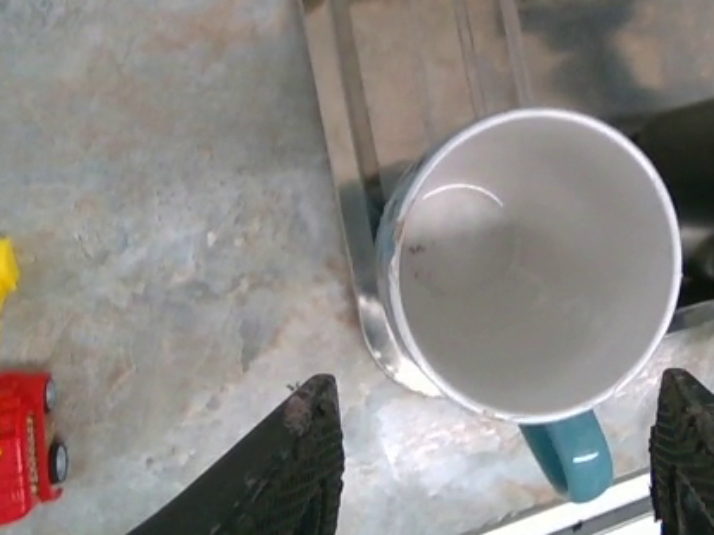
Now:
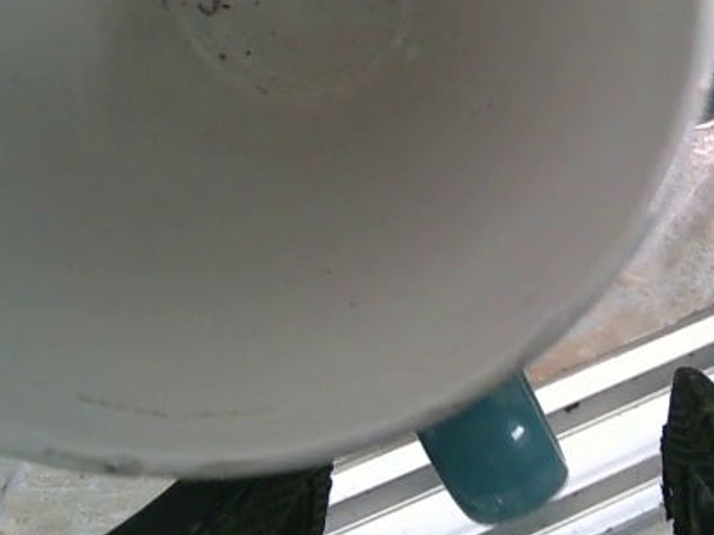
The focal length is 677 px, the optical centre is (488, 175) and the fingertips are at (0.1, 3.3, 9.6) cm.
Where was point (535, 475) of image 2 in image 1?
[593, 479]
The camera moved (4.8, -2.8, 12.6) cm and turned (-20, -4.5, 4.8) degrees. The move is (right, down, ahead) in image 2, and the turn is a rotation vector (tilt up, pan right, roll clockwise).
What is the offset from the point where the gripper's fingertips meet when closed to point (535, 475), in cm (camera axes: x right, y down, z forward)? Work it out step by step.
In image 1: (593, 479)
Lens distortion: small
Corrected for the turn = (593, 479) rotated by (20, 4.5, -4.8) degrees = (651, 216)
Parallax in y = 216 - 475 = -259 px
Pixels from centre = 216 - 175 = 41 px
Depth = (focal length * move down - pixels from centre * move ahead) / parallax = (677 * (-2.8) - 41 * 12.6) / (-259) = (-1895.6 - 516.6) / (-259) = -2412.2 / (-259) = 9.3 cm
Right of the camera = (x - centre x) * depth / focal length = (535 - 488) * 9.3 / 677 = 0.6 cm
Down from the camera = (y - centre y) * depth / focal length = (475 - 175) * 9.3 / 677 = 4.1 cm
Offset = (right, down, depth) - fingertips = (0.6, 4.1, 9.3) - (0.1, 3.3, 9.6) = (0.5, 0.8, -0.3) cm
Between the fingers? yes
